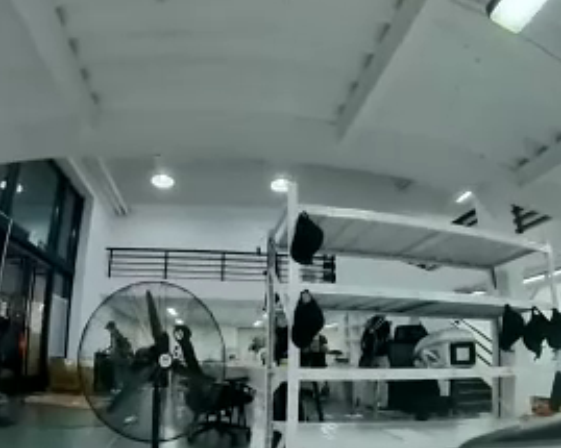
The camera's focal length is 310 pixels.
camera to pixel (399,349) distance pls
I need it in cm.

281.8 centimeters

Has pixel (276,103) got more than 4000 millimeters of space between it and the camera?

no

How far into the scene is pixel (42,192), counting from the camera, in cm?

491.5 centimeters

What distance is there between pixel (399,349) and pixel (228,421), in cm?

182.0 centimeters

